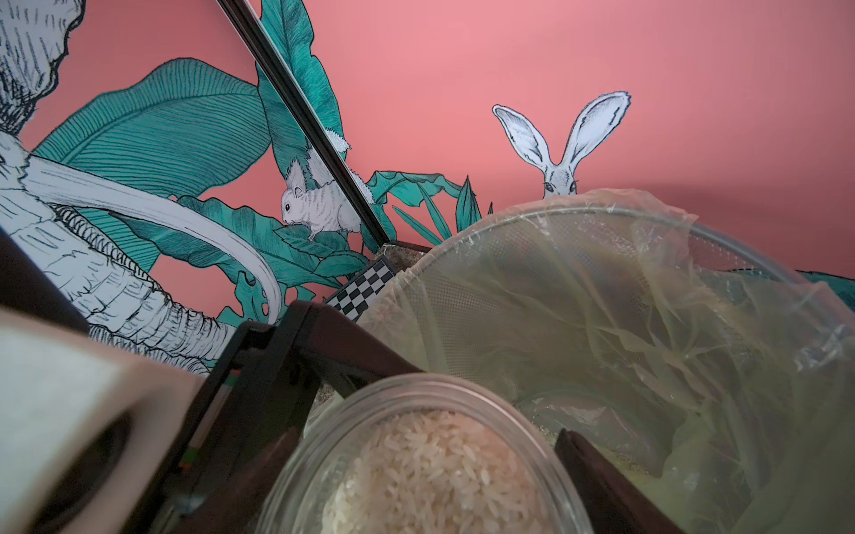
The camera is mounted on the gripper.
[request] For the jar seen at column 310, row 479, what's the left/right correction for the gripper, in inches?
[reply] left 1.1 in
